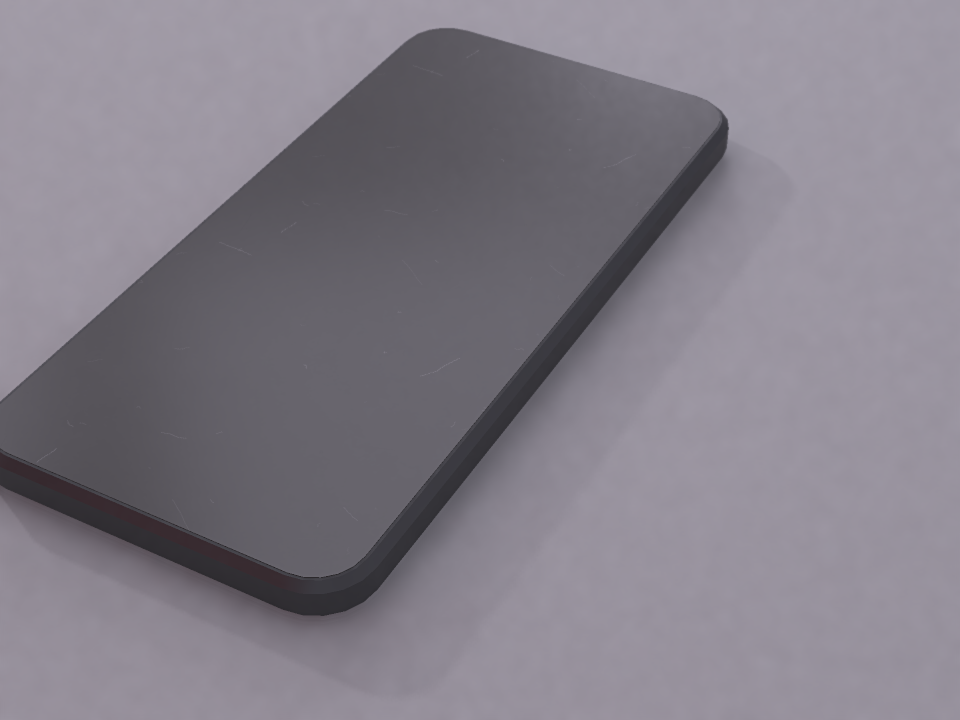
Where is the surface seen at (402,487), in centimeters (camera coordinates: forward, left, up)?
(29.8, 1.3, -2.1)

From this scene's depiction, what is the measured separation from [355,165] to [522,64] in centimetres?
5.2

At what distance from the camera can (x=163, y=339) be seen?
0.327 meters

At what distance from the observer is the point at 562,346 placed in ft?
1.087

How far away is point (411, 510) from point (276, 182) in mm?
95

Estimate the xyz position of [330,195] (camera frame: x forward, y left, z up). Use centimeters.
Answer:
(36.0, 2.9, 3.2)

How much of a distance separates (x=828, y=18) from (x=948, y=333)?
116 mm

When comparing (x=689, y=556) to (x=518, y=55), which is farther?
(x=518, y=55)

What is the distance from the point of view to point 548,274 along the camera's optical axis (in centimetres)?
34.1

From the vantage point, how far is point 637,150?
372mm

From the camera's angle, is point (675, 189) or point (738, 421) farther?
point (675, 189)

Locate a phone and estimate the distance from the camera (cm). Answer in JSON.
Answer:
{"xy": [359, 318], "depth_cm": 33.1}

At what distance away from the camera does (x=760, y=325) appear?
0.343 m

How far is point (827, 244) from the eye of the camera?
362 millimetres

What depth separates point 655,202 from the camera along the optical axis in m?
0.359

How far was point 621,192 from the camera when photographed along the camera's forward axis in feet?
1.185

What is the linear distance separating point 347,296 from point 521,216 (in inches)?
1.61

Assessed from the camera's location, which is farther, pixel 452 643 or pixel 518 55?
pixel 518 55
